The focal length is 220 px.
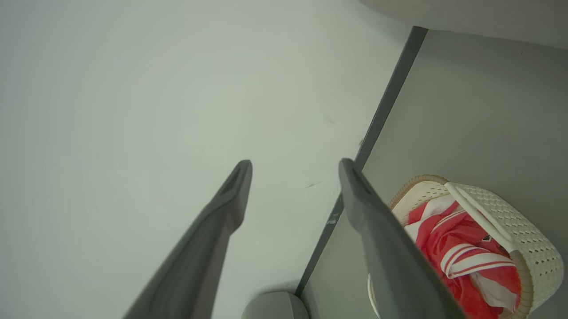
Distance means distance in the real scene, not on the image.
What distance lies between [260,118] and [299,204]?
39.5 cm

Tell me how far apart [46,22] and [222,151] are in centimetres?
44.9

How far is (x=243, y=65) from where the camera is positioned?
0.51 m

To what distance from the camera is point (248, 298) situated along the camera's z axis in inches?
48.48

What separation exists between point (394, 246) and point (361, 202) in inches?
0.75

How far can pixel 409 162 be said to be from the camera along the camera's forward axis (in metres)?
0.58

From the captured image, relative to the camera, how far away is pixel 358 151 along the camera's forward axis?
0.74 meters

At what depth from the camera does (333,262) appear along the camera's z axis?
92.1cm

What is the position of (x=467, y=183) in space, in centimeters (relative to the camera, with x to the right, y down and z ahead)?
(37.2, 5.4, 43.4)

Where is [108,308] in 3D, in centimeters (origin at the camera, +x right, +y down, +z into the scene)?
(-87.5, 75.4, 102.7)

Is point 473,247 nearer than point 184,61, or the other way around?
point 473,247

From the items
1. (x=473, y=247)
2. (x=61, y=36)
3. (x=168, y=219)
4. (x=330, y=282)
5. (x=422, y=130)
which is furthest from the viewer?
(x=330, y=282)

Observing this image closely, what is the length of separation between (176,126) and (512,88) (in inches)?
28.20

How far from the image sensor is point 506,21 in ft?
0.70

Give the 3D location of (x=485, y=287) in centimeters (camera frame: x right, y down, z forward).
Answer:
(32.3, 21.0, 33.1)

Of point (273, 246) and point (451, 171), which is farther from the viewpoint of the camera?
point (273, 246)

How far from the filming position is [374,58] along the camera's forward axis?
56.2cm

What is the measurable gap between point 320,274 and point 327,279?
0.07 meters

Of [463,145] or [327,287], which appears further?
[327,287]

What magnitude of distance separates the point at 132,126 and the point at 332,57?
0.53 metres

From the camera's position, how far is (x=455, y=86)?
47.0 centimetres

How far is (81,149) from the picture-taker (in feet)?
1.78

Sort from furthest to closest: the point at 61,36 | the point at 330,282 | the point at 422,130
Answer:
1. the point at 330,282
2. the point at 422,130
3. the point at 61,36
